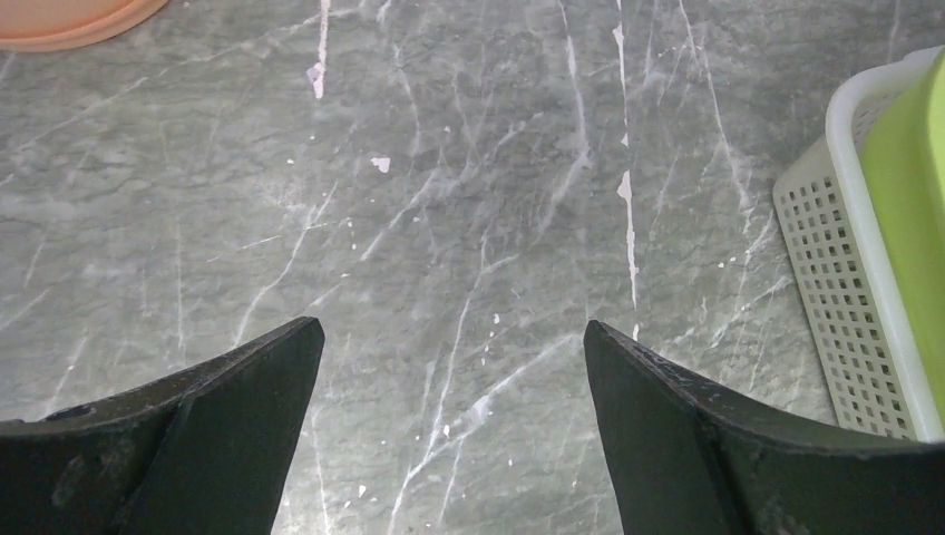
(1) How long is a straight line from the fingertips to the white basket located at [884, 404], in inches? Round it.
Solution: 12 inches in a straight line.
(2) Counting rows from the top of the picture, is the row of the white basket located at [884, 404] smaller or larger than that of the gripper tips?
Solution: The row number is larger for the white basket located at [884, 404].
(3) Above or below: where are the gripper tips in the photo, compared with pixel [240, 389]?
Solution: The gripper tips appear above pixel [240, 389] in the photo.
